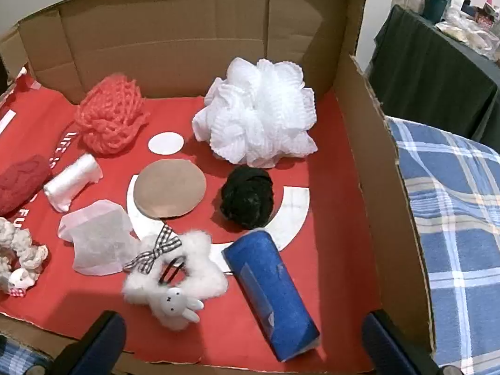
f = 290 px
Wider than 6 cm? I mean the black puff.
No
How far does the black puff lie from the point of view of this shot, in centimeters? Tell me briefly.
The camera is 17.1 cm from the black puff.
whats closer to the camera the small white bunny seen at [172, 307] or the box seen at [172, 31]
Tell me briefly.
The small white bunny, by the look of it.
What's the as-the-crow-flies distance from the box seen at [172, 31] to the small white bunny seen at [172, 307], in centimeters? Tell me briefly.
My estimate is 24.1 cm.
